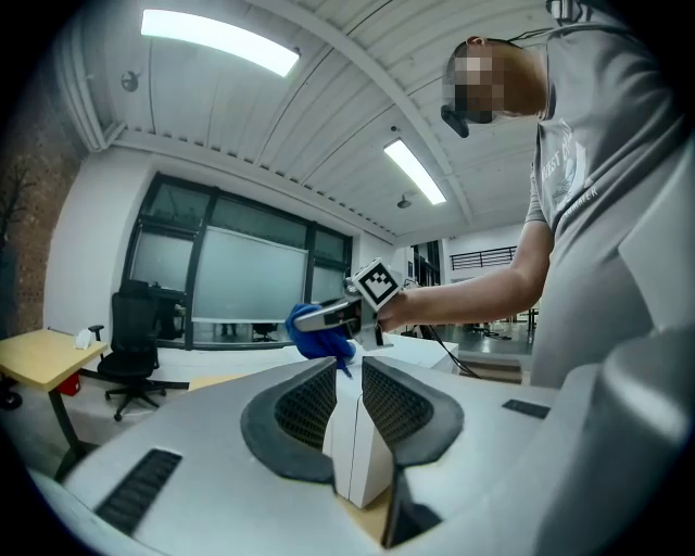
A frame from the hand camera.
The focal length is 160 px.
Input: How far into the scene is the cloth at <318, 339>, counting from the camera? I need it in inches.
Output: About 11.6 in
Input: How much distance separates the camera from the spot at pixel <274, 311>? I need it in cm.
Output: About 246.9 cm
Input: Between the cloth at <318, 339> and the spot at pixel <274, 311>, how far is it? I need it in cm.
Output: About 249.5 cm
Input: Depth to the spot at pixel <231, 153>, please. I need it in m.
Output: About 1.614 m
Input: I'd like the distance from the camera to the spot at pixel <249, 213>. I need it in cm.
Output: About 234.3 cm
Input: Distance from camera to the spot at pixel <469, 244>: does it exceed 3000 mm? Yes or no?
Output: Yes
